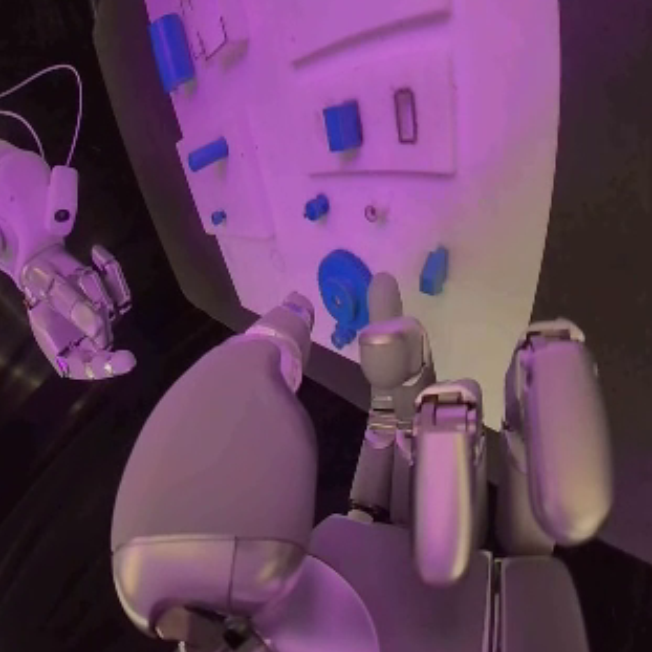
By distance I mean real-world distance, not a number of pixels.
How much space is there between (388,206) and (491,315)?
88 millimetres

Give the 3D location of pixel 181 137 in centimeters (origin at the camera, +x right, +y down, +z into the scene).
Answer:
(-19.1, -20.1, 31.9)

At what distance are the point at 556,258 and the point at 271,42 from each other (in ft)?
0.716

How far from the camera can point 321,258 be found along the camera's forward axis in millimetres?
250

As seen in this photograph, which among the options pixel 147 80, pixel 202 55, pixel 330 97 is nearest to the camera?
pixel 330 97

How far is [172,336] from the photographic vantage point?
40.67 inches

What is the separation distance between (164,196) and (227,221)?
0.257 metres

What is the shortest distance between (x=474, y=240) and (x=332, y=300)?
121 mm

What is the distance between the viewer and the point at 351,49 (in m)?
0.141

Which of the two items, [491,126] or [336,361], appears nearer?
[491,126]

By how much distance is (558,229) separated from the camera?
4.47 inches

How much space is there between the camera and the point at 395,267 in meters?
0.199

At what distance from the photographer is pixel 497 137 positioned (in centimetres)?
11.5

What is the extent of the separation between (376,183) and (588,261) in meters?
0.133

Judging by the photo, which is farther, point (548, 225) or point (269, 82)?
point (269, 82)

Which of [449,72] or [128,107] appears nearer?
[449,72]

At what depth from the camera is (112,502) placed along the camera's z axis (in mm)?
604

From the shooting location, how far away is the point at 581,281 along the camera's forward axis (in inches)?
4.52

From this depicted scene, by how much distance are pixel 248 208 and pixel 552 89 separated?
25.4cm

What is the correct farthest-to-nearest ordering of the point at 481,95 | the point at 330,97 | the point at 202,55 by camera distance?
the point at 202,55
the point at 330,97
the point at 481,95

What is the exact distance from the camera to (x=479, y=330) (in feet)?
0.574

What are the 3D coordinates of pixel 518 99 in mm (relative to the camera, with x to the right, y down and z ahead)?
(89, -88, 99)

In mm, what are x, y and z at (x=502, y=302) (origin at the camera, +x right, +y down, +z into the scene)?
(108, -13, 155)
